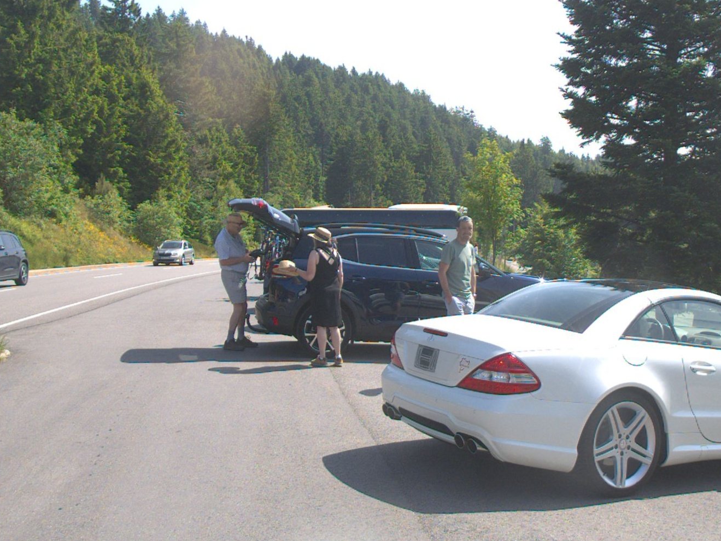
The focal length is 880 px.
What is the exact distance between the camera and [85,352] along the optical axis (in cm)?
1148

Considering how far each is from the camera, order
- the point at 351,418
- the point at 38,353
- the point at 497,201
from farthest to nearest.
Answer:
the point at 497,201
the point at 38,353
the point at 351,418

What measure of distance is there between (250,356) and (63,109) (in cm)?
5307

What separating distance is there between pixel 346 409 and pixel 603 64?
14.9m

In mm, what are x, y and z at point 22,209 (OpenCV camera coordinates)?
(-20147, -3469, 52629)

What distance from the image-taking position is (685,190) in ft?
59.6

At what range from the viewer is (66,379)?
9323 millimetres

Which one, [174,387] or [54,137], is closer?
[174,387]

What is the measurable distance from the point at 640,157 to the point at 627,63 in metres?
2.21

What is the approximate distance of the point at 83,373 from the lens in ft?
31.7

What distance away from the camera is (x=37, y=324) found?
1483 cm

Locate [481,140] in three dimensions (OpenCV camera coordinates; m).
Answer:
(3.77, -3.84, 27.20)

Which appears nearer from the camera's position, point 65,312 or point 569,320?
point 569,320

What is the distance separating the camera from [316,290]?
10.5 meters

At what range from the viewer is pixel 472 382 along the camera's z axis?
559 centimetres

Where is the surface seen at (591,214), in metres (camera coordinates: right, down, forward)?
(5.45, -1.26, 20.74)

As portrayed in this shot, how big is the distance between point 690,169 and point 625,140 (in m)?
1.96

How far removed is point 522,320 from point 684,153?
46.3ft

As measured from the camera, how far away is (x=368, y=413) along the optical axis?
7.85m

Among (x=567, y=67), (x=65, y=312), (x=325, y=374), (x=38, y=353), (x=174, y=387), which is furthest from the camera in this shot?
(x=567, y=67)

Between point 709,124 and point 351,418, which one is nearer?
point 351,418

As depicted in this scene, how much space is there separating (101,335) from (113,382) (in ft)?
14.0

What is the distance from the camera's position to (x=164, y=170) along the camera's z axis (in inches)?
3133
